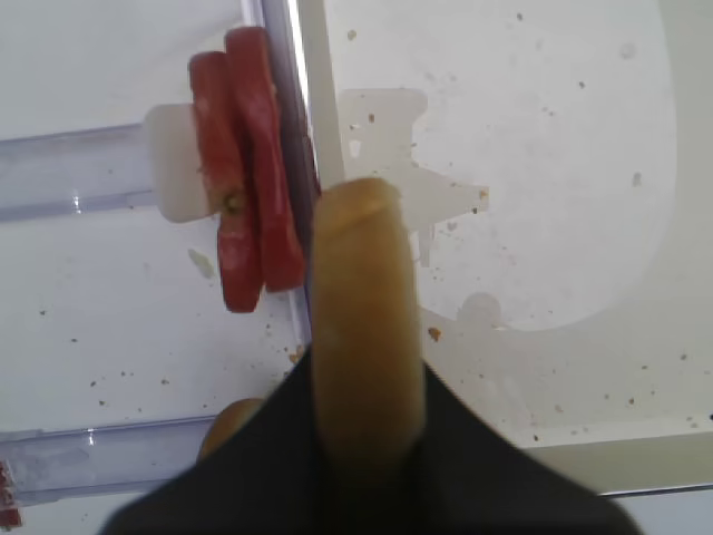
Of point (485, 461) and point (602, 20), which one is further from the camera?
point (602, 20)

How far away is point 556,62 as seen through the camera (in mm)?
218

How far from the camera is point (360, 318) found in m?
0.076

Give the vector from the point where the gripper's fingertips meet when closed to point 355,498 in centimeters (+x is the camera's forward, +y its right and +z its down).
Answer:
(-3.9, -0.1, 1.0)

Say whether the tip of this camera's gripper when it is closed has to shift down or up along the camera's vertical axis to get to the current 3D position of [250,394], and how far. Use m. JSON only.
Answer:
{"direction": "down", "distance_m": 0.044}

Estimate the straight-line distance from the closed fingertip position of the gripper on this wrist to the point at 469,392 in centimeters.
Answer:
14.7

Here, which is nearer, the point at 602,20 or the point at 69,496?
the point at 602,20

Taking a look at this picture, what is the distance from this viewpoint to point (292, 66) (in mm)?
216

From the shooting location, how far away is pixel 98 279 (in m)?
0.249

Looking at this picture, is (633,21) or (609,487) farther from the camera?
(609,487)

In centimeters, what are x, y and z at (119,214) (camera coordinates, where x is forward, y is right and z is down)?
(24.2, -10.5, -1.2)

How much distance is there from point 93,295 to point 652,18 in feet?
0.862

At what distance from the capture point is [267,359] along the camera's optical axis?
0.256 m

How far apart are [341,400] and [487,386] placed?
7.47 inches

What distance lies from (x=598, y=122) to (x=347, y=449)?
19.1 centimetres

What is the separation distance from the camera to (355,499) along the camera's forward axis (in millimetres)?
82

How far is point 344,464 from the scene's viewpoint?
8.0cm

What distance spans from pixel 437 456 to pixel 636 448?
226 mm

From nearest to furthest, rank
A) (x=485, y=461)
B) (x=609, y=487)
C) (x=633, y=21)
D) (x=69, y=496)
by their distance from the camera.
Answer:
(x=485, y=461)
(x=633, y=21)
(x=609, y=487)
(x=69, y=496)

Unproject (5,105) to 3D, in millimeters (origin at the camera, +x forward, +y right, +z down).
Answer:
(232, -149, -58)

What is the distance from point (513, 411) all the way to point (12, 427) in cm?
24.1

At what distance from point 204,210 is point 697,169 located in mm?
196

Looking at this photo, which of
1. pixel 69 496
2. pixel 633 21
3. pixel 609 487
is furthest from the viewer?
pixel 69 496

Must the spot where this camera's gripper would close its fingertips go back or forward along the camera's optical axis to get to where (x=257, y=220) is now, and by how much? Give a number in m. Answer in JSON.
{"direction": "forward", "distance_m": 0.064}

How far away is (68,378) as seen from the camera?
262 mm

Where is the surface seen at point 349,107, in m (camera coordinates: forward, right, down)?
(0.226, -0.004, -0.056)

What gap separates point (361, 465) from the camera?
3.11 inches
